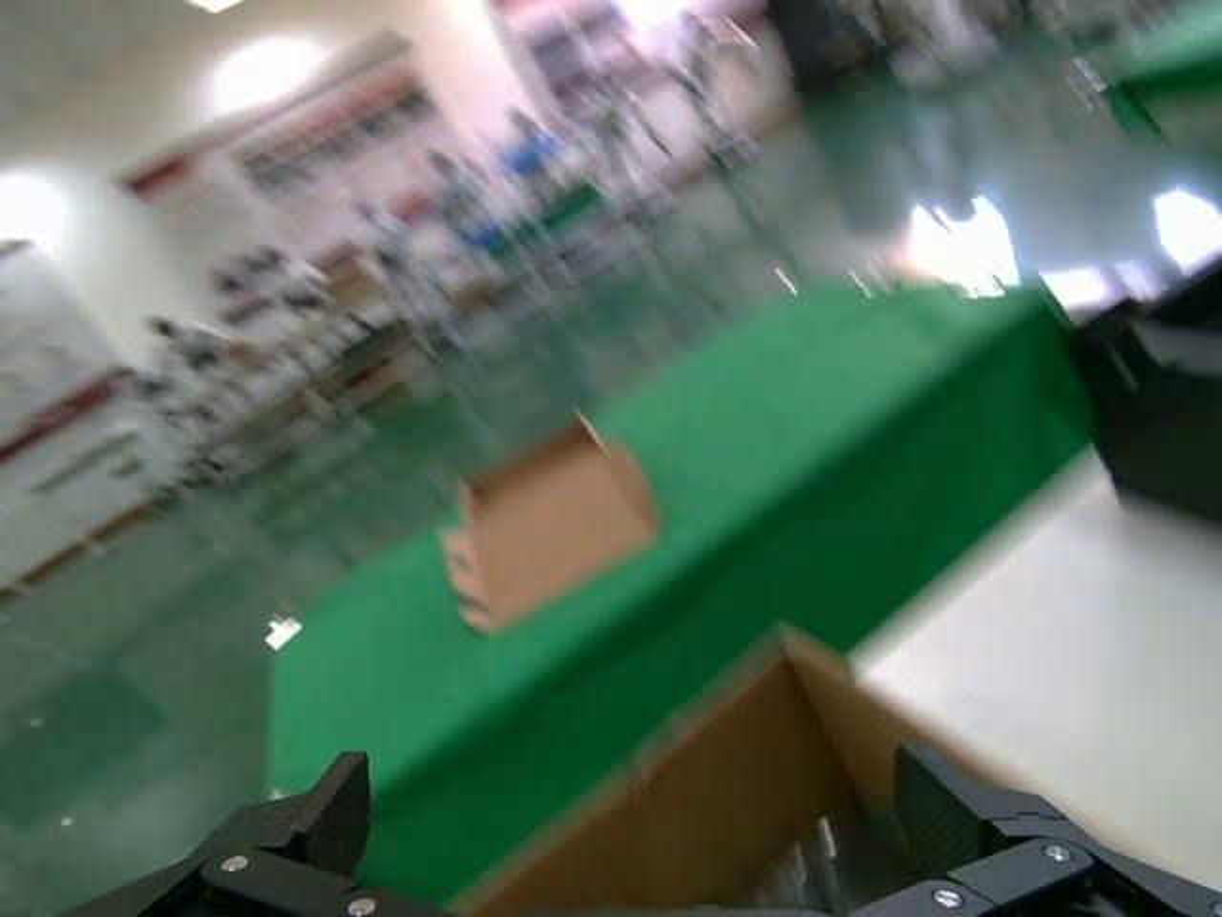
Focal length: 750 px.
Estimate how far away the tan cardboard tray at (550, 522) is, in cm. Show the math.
Actual span ≈ 29.8 cm
Edge pixels: (449, 573), (638, 465)
Span in the image = √((638 − 449)² + (573 − 465)²) = 218 px
Depth = focal length × actual span ÷ span in the image = 750 × 29.8 ÷ 218 = 102.5 cm
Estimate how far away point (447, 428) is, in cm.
499.1
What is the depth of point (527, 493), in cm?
121.0
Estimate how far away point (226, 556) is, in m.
4.81
